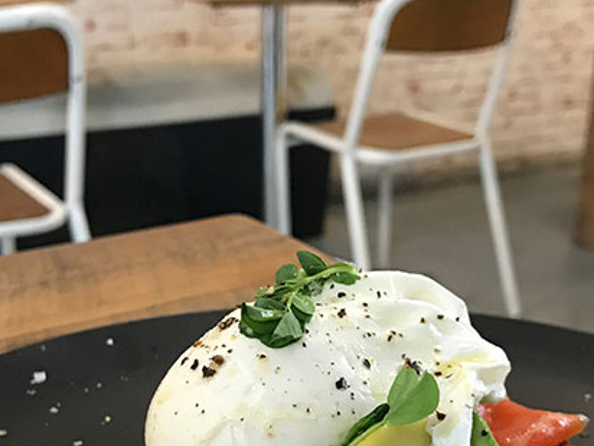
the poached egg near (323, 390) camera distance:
34.5 centimetres
